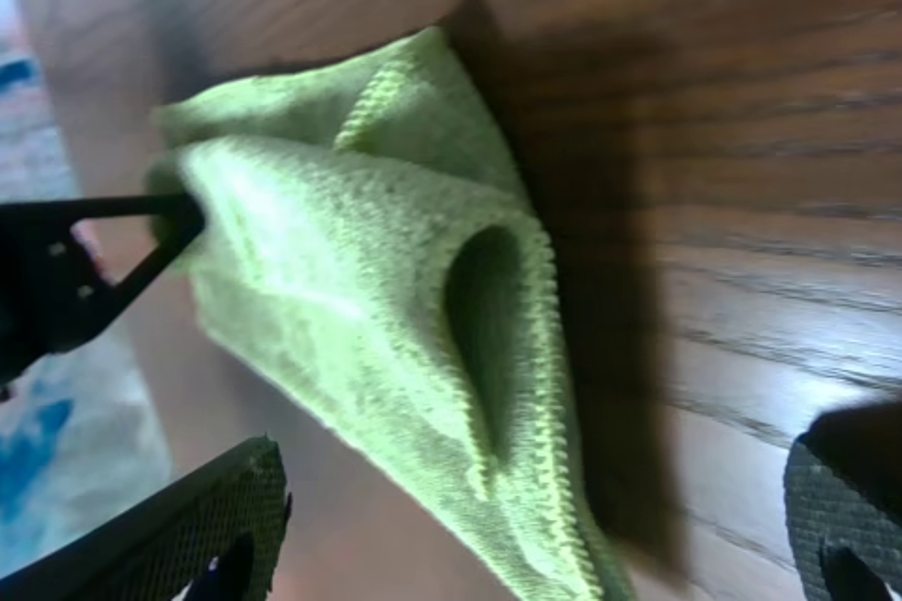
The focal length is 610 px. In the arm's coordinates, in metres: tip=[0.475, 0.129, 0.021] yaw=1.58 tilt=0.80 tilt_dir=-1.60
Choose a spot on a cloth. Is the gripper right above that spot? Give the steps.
Cloth: at (433, 261)
Where the gripper would land: (654, 398)
Gap right in the picture ≈ -0.029 m
Gap up in the picture ≈ 0.027 m
Picture right, in the arm's axes = (cos(yaw), sin(yaw)) = (cos(1.58), sin(1.58)) = (-0.009, 1.000)
Picture up, in the arm's axes = (-sin(yaw), cos(yaw)) = (-1.000, -0.009)
Move = gap right × picture right + gap up × picture up = -0.029 × (-0.009, 1.000) + 0.027 × (-1.000, -0.009) = (-0.027, -0.029) m
Goal = tip + move = (0.475, 0.129) + (-0.027, -0.029) = (0.448, 0.100) m
Distance to move = √((-0.027)² + (-0.029)²) = 0.040 m
Lined up (within 0.02 m)? 0.040 ≥ 0.02, so no
